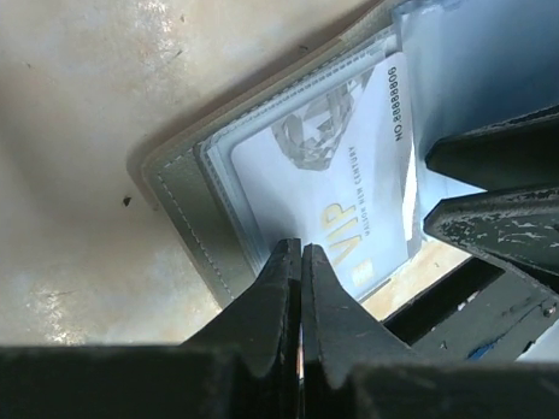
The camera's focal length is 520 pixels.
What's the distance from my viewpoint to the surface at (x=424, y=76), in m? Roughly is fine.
Roughly 0.15 metres.
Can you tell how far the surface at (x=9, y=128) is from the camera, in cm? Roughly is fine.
Roughly 10 centimetres.
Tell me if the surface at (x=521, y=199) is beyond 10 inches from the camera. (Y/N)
N
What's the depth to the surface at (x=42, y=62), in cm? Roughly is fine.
Somewhere near 10 centimetres.
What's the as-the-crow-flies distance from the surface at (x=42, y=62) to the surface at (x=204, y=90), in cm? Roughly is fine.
approx 3 centimetres
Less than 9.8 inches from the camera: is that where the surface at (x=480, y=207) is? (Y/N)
Y
